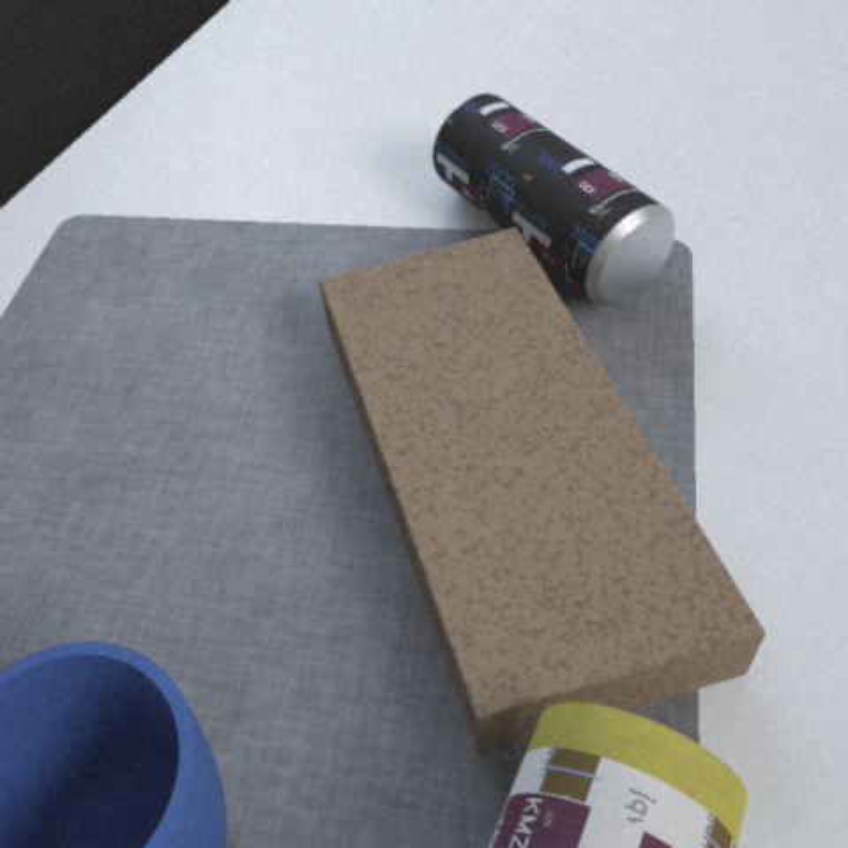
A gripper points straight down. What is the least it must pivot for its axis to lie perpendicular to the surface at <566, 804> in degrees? 27
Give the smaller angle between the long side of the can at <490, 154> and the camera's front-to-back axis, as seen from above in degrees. 30
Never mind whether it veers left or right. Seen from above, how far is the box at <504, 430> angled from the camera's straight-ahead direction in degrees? 13
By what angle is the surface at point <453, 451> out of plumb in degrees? 90
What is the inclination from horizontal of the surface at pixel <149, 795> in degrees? 0
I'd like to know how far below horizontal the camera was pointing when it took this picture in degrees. 51
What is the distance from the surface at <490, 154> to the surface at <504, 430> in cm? 16.9
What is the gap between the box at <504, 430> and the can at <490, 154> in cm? 0.5
